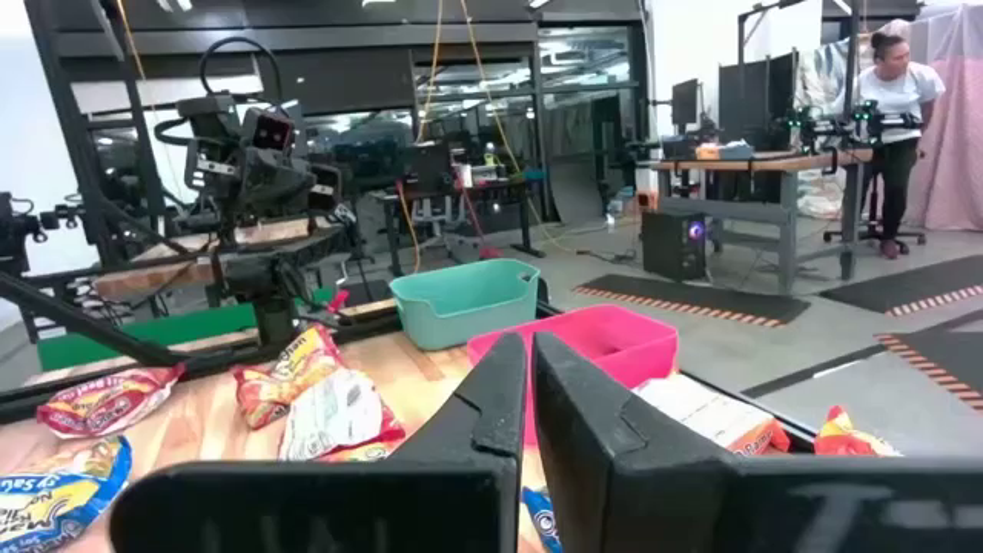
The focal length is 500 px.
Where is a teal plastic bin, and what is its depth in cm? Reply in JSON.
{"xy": [449, 317], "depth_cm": 66.7}
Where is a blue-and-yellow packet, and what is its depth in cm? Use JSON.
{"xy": [56, 496], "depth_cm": 37.4}
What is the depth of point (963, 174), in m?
4.327
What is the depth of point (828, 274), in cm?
372.9
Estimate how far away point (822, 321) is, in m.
2.900
